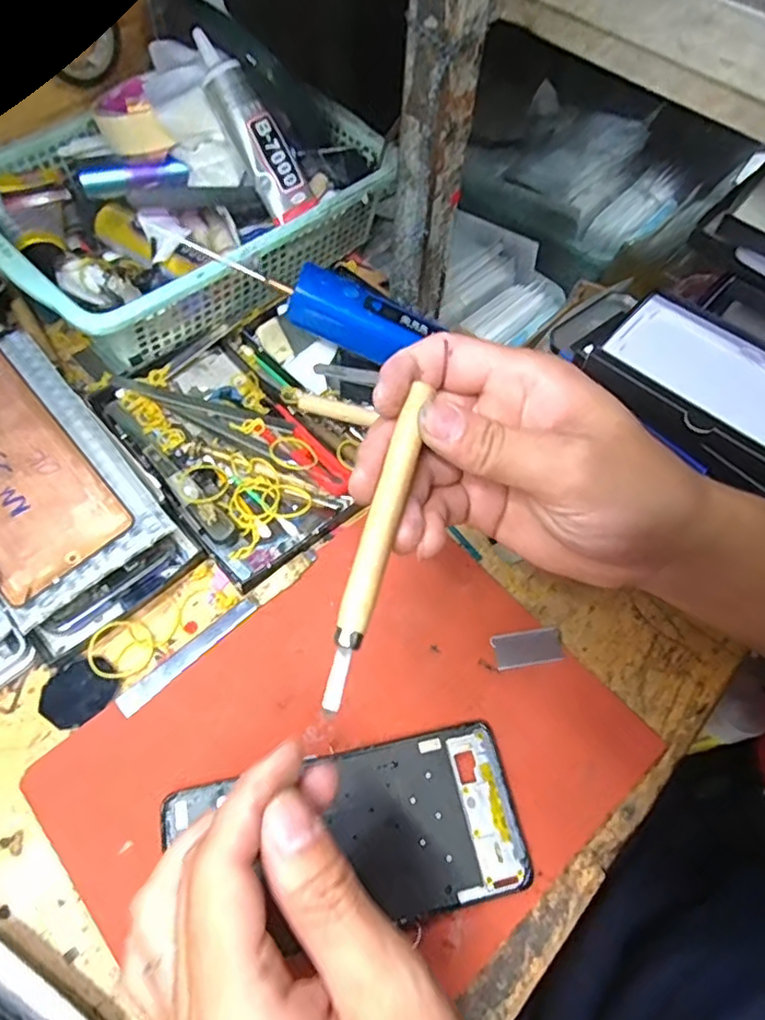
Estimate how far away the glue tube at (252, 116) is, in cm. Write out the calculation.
Endpoints: (196, 27), (299, 215)
Physical size: about 14.0 cm
Size in the image = sqrt((299 - 196)^2 + (215 - 27)^2) = 214 px
Focal length: about 620 px
Distance = focal length * physical size / size in the image = 620 * 14.0 / 214 = 40.6 cm
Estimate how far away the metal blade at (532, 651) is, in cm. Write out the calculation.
Endpoints: (494, 654), (562, 643)
Physical size: about 3.8 cm
Size in the image = sqrt((562 - 494)^2 + (654 - 643)^2) = 69 px
Distance = focal length * physical size / size in the image = 620 * 3.8 / 69 = 34.1 cm
